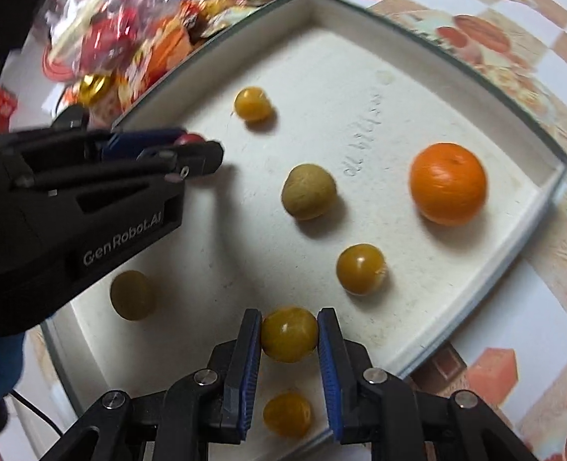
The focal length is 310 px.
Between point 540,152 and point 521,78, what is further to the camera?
point 521,78

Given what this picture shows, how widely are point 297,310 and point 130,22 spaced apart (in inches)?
21.57

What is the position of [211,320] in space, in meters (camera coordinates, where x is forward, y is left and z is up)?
(0.152, 0.038, -0.047)

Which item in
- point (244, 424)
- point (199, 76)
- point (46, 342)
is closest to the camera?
point (244, 424)

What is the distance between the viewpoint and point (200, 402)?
6.6cm

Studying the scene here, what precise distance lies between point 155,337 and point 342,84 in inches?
7.47

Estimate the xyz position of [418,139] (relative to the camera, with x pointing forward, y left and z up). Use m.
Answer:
(0.153, -0.074, 0.051)

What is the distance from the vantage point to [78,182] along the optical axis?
8.2cm

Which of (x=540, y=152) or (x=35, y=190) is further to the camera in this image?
(x=540, y=152)

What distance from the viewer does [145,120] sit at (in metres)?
0.18

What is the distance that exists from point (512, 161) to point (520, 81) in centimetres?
7.6

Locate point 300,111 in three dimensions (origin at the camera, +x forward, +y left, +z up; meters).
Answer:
(0.175, -0.010, 0.072)

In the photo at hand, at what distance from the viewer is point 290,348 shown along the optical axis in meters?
0.11

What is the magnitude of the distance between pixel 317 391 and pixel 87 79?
1.999 feet

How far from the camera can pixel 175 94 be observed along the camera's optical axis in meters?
0.18

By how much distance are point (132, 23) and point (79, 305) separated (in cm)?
47.6

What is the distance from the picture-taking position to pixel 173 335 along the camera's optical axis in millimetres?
155

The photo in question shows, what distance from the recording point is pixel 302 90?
0.18 metres

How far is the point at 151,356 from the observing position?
0.15 m

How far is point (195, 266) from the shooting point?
6.41 inches

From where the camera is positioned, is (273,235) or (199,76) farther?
(199,76)

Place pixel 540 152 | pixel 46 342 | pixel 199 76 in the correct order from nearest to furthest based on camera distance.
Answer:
pixel 540 152
pixel 46 342
pixel 199 76

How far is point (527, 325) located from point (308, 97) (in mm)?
182
